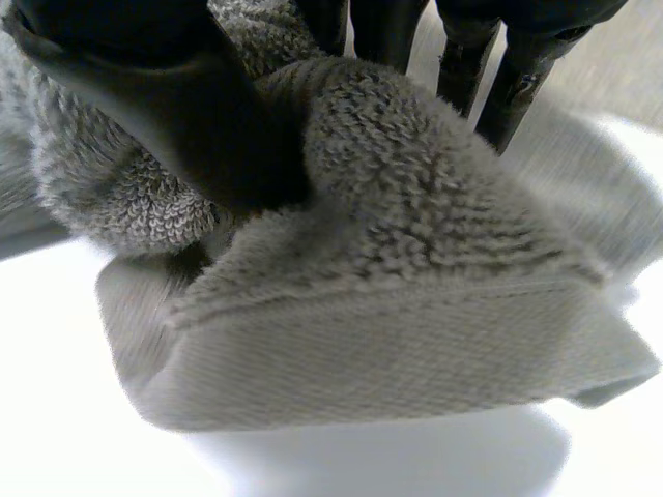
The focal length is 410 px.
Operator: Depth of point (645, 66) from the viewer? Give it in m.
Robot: 0.515 m
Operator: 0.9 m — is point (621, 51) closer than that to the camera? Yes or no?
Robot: Yes
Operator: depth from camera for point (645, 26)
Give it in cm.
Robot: 50.3 cm
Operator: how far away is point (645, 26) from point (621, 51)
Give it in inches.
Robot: 1.3 in
